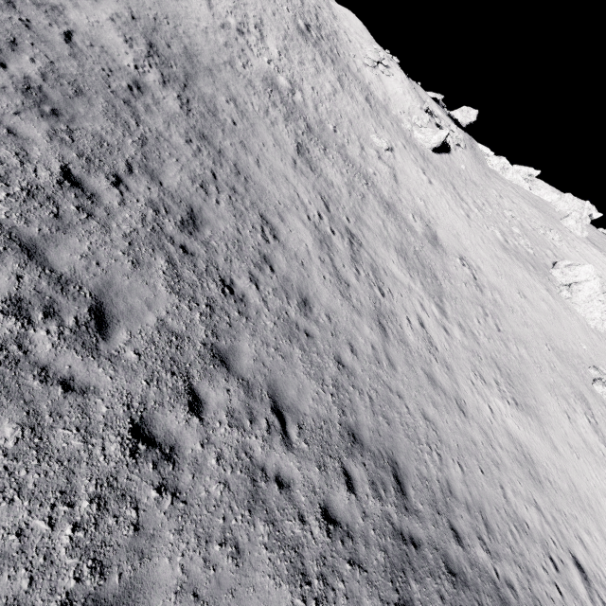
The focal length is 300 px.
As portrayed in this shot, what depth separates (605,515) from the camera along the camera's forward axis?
45.8ft

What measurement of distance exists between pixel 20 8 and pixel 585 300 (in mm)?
37225

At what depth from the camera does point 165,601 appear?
405 centimetres

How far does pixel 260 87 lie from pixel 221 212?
12.5 metres

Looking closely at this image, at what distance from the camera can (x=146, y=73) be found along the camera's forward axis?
11.1 m

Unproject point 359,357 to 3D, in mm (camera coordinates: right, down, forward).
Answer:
(1904, 1840, 10242)

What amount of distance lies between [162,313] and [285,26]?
2940 cm

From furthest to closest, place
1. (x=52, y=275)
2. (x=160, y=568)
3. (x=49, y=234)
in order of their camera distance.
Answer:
(x=49, y=234)
(x=52, y=275)
(x=160, y=568)

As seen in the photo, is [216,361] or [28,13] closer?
[216,361]

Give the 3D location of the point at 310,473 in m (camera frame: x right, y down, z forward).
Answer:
(0.15, 3.71, 6.59)

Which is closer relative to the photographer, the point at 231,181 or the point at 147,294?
the point at 147,294

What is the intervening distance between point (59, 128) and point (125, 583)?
9.27 m

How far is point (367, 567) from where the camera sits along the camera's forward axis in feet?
20.4

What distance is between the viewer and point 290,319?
29.5ft

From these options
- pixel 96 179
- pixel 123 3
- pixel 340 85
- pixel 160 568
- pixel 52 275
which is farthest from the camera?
pixel 340 85

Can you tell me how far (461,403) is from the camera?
1273 cm

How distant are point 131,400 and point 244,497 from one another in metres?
2.65

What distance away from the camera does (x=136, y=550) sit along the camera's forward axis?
415 centimetres

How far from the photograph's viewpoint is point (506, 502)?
10.9 metres

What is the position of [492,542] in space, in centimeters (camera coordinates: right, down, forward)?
(583, 734, 930)

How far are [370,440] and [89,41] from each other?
1534cm

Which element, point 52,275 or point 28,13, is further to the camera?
point 28,13

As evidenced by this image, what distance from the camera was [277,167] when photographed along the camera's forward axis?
14.3 meters
